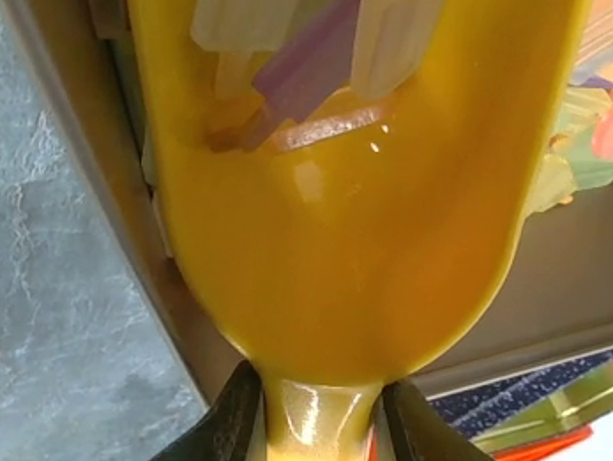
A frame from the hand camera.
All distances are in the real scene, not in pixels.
point 7,64 ↔ point 318,59 distance: 5.6 centimeters.
point 548,269–point 373,329 distance: 11.9 centimeters.
measured depth of point 186,226: 11.9 centimeters.
point 7,64 depth estimate: 12.7 centimeters.
range to point 311,378: 12.1 centimeters.
point 373,329 distance to camera: 12.1 centimeters.
point 318,59 depth estimate: 11.5 centimeters.
measured depth of point 548,269: 22.0 centimeters.
